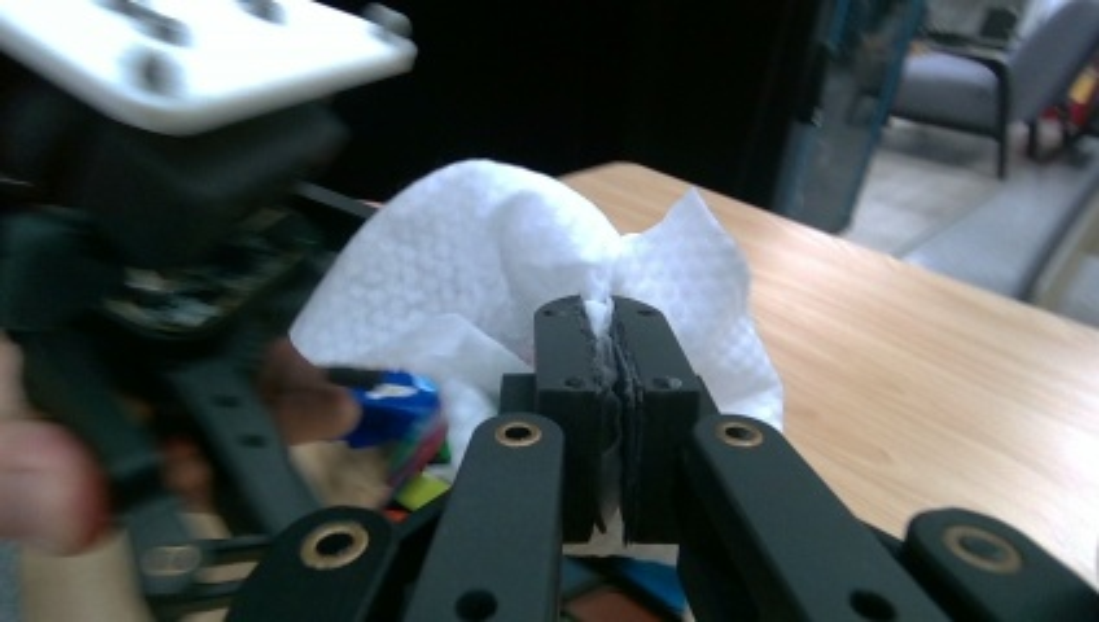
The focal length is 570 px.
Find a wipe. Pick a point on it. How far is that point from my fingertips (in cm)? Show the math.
Where the fingertips would meet: at (592, 343), depth ≈ 11.2 cm
Wipe: at (480, 257), depth ≈ 13.5 cm
Forward = object depth − fingertip depth = 13.5 − 11.2 = 2.3 cm
Right of the fingertips ≈ -2.5 cm
Down from the fingertips ≈ -1.9 cm
Total distance = √(forward² + right² + down²) = √(2.3² + (-2.5)² + (-1.9)²) = 3.9 cm
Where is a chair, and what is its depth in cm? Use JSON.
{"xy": [986, 63], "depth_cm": 246.2}
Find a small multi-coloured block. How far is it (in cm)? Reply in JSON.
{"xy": [395, 403], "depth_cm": 26.3}
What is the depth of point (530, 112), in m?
1.32
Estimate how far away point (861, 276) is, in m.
0.46
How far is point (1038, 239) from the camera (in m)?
2.04
